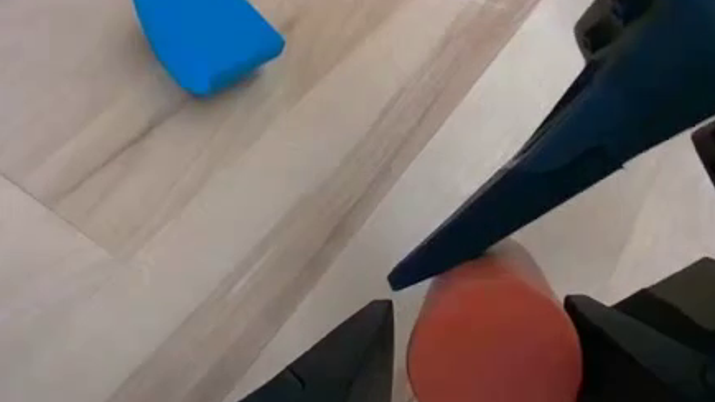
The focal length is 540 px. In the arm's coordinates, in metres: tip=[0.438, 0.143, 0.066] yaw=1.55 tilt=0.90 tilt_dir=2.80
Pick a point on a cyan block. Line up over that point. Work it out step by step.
Cyan block: pixel (214, 42)
Going straight down, the gripper lands at: (471, 320)
Error right in the picture ≈ -0.064 m
Error up in the picture ≈ 0.097 m
Picture right, in the arm's axes = (cos(yaw), sin(yaw)) = (cos(1.55), sin(1.55)) = (0.021, 1.000)
Picture up, in the arm's axes = (-sin(yaw), cos(yaw)) = (-1.000, 0.021)
Move = error right * picture right + error up * picture up = -0.064 * (0.021, 1.000) + 0.097 * (-1.000, 0.021) = (-0.098, -0.062) m
Goal = tip + move = (0.438, 0.143) + (-0.098, -0.062) = (0.340, 0.081) m
Length of the move = sqrt((-0.098)^2 + (-0.062)^2) = 0.116 m
Lined up before the move (within 0.02 m)? 0.116 >= 0.02, so no
